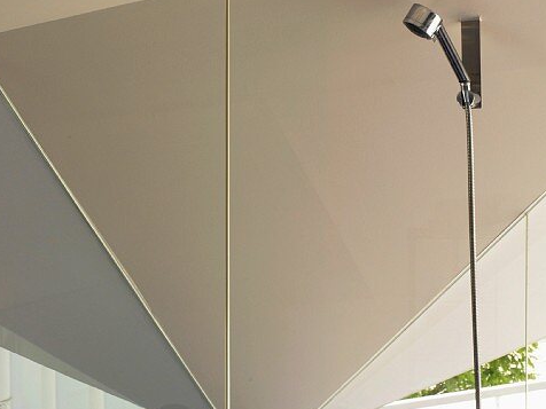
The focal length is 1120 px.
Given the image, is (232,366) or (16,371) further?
(16,371)

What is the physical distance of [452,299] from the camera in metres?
2.46

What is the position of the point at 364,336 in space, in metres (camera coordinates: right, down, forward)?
(0.21, 0.31, 2.60)

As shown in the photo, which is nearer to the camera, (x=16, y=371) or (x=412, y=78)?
(x=412, y=78)

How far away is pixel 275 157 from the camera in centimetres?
266

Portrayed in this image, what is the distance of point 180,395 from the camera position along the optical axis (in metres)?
2.78

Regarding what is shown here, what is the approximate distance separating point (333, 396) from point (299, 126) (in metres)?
0.65

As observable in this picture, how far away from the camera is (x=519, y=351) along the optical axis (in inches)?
93.9

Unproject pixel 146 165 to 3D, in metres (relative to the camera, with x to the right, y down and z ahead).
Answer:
(-0.31, -0.10, 2.80)

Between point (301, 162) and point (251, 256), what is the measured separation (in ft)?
0.83

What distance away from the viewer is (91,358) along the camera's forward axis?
3.01 metres

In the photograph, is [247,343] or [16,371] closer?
[247,343]

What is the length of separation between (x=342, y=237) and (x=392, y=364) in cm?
32

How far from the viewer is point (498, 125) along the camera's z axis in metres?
2.40

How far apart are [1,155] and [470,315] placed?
144cm

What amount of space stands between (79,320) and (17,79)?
2.22ft

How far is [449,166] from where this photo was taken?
97.5 inches

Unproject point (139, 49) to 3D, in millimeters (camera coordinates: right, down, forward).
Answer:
(-330, -383, 2808)

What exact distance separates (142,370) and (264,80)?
81 cm

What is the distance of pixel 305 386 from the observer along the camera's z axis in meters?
2.63

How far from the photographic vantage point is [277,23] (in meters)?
2.66
